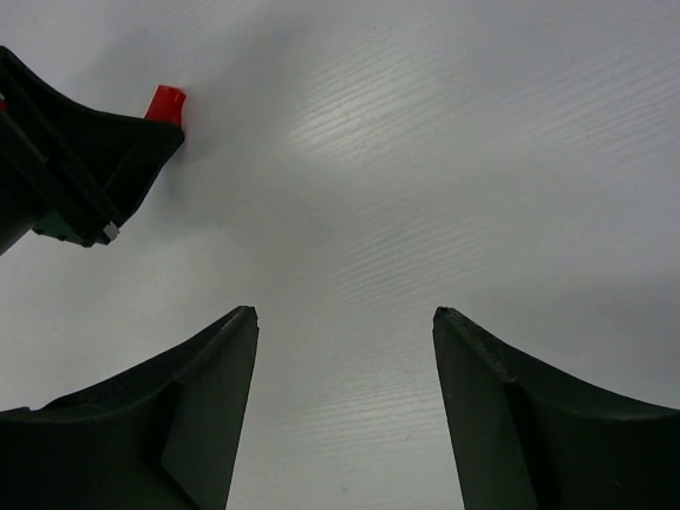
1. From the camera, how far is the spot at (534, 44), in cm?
Roughly 21.5 centimeters from the viewpoint.
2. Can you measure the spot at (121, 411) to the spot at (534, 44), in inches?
Approximately 8.9 inches.
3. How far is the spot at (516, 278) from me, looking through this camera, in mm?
237 millimeters from the camera.
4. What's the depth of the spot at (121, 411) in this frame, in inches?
About 2.7 inches.
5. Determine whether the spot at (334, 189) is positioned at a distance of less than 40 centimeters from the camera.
yes
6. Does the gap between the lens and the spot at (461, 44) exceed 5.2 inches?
yes
